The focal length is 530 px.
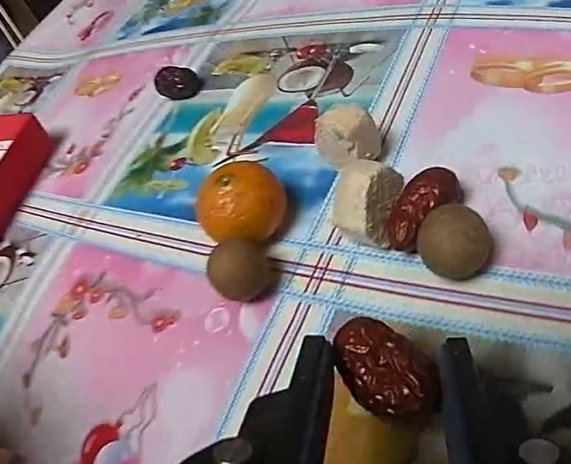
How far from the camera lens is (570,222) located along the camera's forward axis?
0.492 ft

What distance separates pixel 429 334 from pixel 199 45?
0.800 feet

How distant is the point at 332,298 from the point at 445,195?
1.94 inches

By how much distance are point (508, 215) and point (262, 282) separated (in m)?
0.085

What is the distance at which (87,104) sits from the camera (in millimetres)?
340

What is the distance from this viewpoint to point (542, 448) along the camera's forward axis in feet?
0.240

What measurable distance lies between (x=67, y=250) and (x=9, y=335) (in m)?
0.052

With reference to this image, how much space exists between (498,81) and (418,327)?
114 mm

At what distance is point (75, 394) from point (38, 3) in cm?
224.9

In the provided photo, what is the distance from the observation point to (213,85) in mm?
283

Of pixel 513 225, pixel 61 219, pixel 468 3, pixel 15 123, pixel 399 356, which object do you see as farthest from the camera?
pixel 15 123

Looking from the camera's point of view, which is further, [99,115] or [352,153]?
[99,115]

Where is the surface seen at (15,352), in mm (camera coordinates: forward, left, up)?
(220, 128, -56)

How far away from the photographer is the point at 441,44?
22.7cm

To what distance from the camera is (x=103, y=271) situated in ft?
0.744

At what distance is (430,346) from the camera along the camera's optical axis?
14.7 centimetres

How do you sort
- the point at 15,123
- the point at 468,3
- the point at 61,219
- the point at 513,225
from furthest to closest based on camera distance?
the point at 15,123
the point at 61,219
the point at 468,3
the point at 513,225

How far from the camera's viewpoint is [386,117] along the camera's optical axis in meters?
0.213

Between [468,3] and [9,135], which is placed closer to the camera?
[468,3]

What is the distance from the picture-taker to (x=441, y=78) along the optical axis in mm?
213

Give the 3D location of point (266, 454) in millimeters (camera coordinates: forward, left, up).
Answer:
(82, 4, -37)

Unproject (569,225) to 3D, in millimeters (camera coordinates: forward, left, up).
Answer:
(150, -89, 2)
